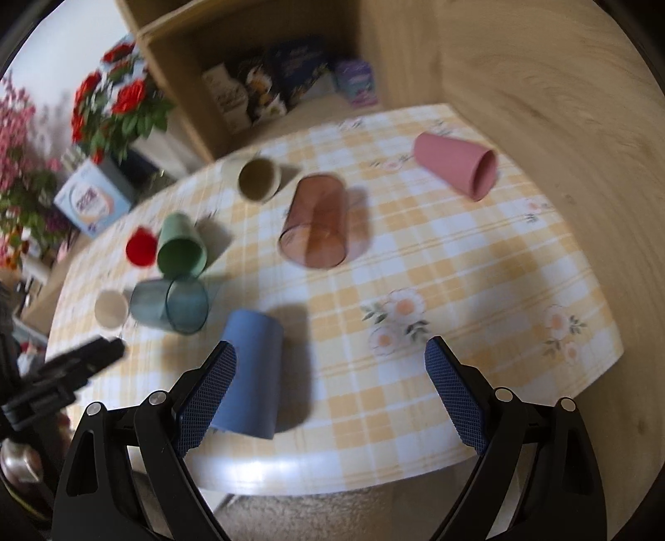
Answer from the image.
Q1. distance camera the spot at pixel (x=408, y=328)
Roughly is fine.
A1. Maybe 23cm.

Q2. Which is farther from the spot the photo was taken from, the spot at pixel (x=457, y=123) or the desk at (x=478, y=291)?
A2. The farther one is the spot at pixel (x=457, y=123).

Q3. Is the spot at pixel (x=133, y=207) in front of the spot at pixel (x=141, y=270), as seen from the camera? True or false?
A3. False.

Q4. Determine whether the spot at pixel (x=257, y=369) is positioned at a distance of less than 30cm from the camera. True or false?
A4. True.

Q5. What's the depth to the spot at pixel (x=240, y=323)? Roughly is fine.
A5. I'd say 21cm.

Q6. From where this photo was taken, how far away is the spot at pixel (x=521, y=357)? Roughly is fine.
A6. I'd estimate 18cm.

